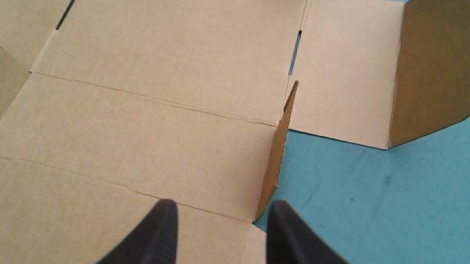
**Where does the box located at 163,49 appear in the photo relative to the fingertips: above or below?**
above

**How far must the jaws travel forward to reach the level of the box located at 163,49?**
33.3 cm

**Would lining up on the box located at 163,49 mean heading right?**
no

